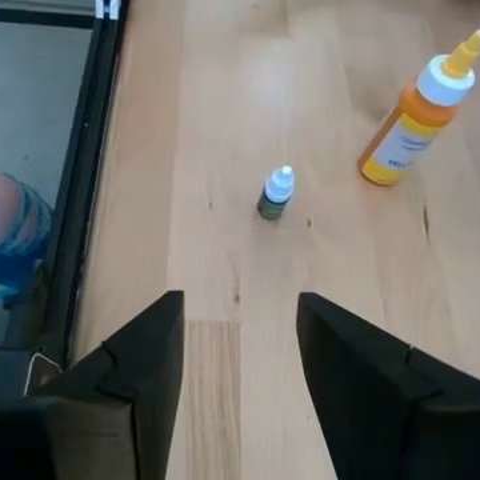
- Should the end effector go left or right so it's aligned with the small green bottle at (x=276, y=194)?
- Hmm, right.
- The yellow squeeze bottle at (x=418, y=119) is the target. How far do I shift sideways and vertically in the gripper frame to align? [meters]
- The gripper should go 0.119 m right and 0.031 m up.
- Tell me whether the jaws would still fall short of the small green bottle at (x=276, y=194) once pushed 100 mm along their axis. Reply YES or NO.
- YES
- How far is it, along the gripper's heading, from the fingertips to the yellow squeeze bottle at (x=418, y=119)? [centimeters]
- Looks like 17.7 cm.
